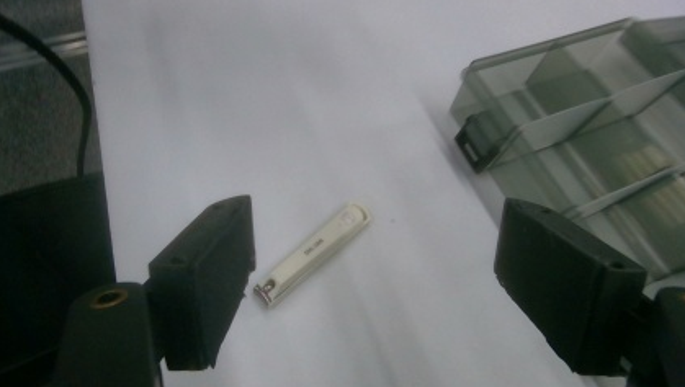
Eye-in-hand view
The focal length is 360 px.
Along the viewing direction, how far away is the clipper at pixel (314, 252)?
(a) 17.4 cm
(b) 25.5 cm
a
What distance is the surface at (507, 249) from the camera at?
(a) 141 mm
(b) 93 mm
b
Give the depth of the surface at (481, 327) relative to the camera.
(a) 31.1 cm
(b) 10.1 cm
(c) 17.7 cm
c
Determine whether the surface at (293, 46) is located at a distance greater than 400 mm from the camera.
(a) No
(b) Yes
a
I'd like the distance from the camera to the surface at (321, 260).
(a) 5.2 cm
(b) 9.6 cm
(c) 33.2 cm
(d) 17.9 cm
d
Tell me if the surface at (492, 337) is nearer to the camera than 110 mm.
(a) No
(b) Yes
a
